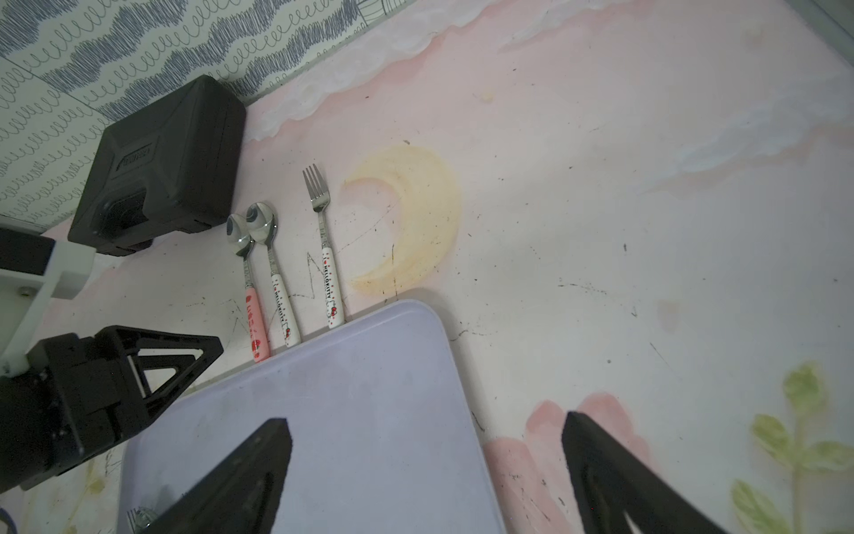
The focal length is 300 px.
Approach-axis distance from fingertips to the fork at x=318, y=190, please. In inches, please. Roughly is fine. Roughly 11 in.
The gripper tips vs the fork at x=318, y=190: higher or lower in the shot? Lower.
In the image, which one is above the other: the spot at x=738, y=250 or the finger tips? The spot at x=738, y=250.
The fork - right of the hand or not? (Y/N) N
